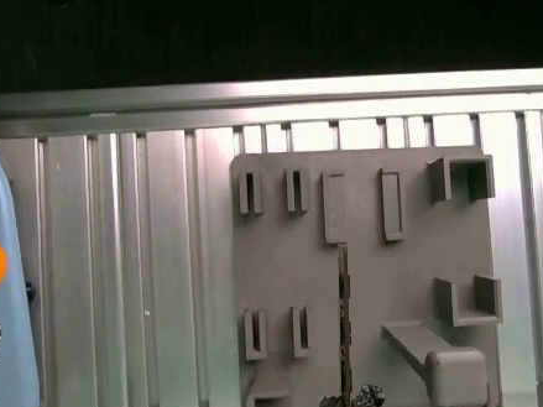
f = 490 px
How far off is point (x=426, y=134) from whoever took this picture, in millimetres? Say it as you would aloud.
Four hundred five millimetres
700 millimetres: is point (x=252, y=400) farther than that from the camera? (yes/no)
No
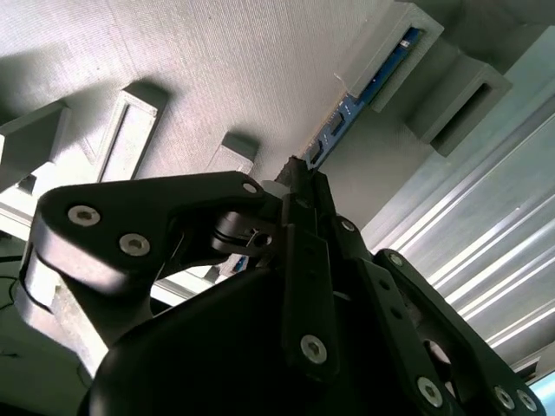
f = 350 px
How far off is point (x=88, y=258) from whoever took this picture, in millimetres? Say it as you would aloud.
Sixty-seven millimetres
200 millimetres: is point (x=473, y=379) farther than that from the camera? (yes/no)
No
